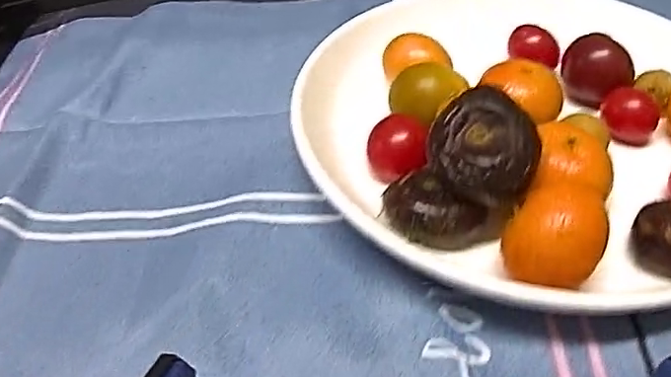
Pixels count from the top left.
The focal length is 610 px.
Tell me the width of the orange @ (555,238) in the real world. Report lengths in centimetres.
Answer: 3.6 centimetres
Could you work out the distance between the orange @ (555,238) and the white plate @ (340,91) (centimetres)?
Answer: 15.4 centimetres
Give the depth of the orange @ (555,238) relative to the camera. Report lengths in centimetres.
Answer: 20.4 centimetres
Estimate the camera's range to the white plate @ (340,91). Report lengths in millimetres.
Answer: 309 millimetres
